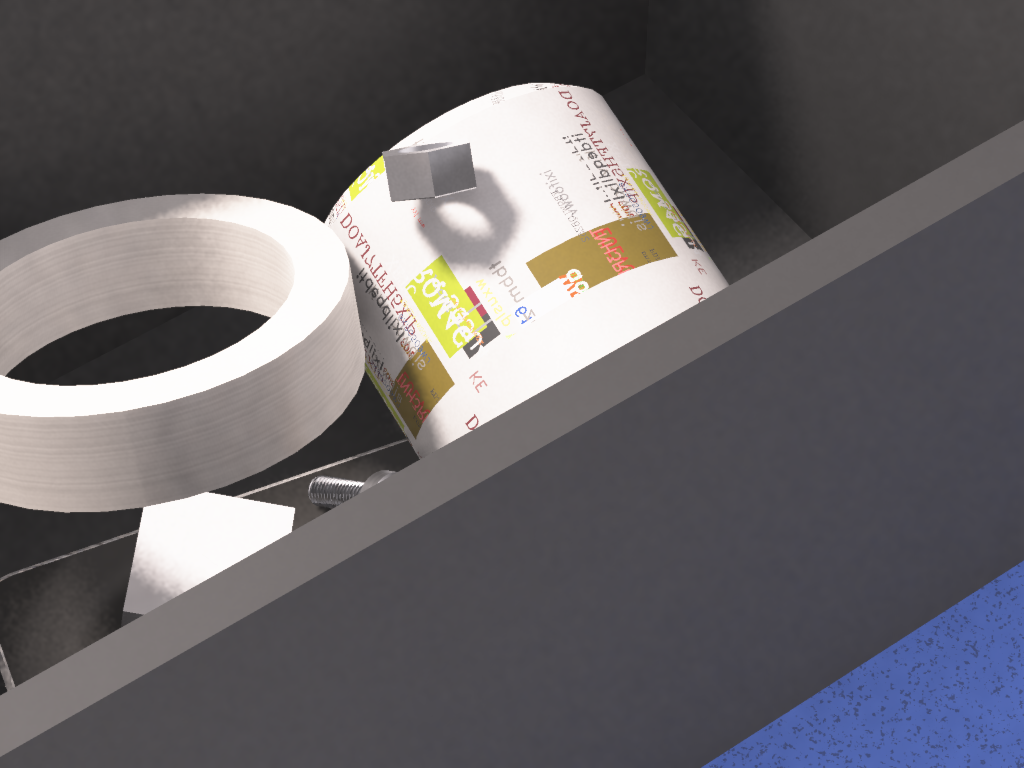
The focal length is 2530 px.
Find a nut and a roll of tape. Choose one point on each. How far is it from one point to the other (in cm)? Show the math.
Nut: pixel (429, 170), depth ≈ 55.3 cm
Roll of tape: pixel (196, 403), depth ≈ 52.9 cm
Offset across the image ≈ 7.0 cm
Depth offset = 55.3 - 52.9 = 2.4 cm
Distance = sqrt(offset across the image^2 + depth offset^2) = sqrt(7.0^2 + 2.4^2) = 7.4 cm
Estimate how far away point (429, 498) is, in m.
0.448
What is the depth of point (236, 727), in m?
0.458
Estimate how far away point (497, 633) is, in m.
0.495
